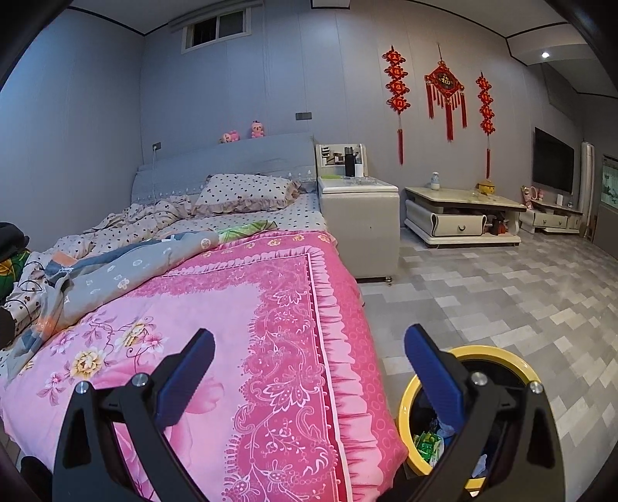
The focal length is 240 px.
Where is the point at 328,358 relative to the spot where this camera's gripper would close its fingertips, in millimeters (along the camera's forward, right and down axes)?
(204, 28, 105)

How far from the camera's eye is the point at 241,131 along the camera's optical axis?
2098 mm

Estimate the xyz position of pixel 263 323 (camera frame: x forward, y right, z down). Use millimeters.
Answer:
(428, -85, 112)

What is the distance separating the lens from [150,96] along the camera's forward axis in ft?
5.970

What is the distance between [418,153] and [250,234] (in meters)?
2.112

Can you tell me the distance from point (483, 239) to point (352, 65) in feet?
7.145

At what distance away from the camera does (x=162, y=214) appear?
1.540 meters

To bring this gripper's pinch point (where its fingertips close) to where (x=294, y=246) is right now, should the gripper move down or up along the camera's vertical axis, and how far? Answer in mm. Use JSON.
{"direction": "up", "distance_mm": 90}

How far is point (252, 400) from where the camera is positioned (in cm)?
26.6

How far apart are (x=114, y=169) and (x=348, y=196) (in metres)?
2.349

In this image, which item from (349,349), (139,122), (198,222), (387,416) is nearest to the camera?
(387,416)

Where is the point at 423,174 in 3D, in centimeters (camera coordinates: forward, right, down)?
(225.3, 125.4, -97.0)

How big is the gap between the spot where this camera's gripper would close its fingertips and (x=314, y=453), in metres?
0.175

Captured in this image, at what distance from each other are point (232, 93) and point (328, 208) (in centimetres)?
182.8

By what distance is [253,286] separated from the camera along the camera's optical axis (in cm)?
55.8

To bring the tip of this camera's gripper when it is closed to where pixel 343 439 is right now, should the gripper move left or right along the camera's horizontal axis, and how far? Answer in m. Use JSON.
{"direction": "right", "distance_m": 0.037}

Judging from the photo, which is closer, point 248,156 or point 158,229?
point 158,229

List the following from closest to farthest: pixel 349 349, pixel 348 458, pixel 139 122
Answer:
pixel 348 458 → pixel 349 349 → pixel 139 122

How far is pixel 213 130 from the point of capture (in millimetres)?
2081

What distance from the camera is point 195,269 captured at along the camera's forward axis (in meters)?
0.714

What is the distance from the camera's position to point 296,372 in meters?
0.309

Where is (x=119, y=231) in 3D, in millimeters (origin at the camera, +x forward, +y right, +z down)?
(1341, -1412, -241)

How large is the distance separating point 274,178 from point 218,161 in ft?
2.237

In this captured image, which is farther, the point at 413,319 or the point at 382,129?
the point at 382,129

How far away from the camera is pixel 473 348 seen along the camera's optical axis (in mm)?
346

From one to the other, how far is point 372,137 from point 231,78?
1631mm

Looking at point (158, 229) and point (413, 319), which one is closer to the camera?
point (413, 319)
